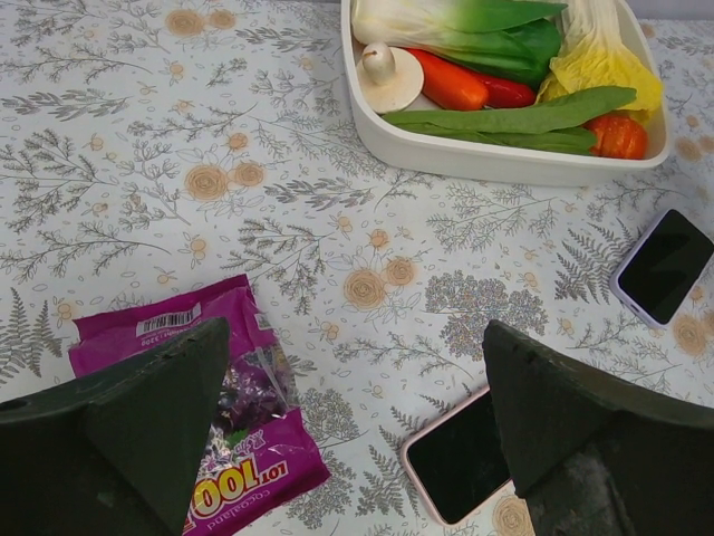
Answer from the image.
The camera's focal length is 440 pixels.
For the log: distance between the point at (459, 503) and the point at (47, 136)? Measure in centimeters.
Approximately 48.8 cm.

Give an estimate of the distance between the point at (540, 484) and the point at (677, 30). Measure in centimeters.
Roughly 83.2 cm.

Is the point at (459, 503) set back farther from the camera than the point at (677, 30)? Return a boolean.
false

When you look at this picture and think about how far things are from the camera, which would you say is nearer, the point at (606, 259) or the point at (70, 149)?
I'd say the point at (70, 149).

